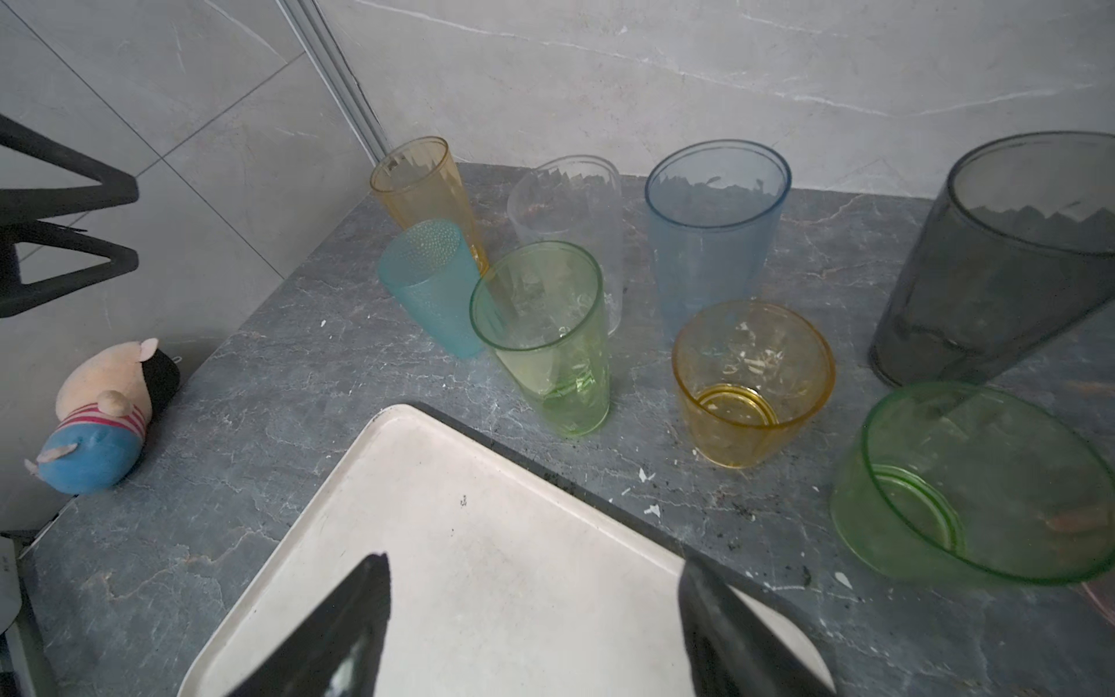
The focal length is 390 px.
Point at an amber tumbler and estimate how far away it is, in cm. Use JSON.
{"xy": [427, 184], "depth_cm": 35.7}
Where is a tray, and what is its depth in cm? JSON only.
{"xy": [536, 593], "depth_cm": 27.1}
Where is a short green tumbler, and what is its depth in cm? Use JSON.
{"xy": [973, 495], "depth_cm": 22.5}
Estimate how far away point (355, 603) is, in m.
0.083
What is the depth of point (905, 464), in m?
0.247
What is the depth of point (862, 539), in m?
0.213
